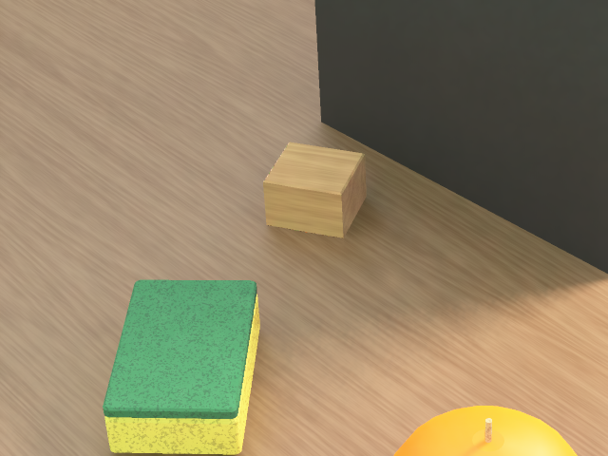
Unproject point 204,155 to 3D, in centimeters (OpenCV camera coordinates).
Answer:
(-5.7, -4.2, 87.0)

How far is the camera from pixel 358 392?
70.4 centimetres

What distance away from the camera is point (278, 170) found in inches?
31.54

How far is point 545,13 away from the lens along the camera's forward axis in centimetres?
71.6

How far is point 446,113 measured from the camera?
80.3 cm

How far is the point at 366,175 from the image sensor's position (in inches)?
33.29

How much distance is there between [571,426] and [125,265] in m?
0.249

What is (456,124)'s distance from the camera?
0.801 m

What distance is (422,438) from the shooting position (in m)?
0.580

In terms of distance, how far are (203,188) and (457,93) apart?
15.3cm

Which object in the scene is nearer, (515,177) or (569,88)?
(569,88)

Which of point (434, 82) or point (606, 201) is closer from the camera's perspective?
point (606, 201)

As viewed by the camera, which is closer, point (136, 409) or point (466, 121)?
point (136, 409)

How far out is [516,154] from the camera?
77.6 centimetres

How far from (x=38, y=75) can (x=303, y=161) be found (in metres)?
0.229

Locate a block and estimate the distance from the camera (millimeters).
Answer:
(314, 189), 786 millimeters

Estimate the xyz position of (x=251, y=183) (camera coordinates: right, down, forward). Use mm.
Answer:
(-29, -24, 844)

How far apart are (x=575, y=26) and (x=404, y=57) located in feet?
0.413
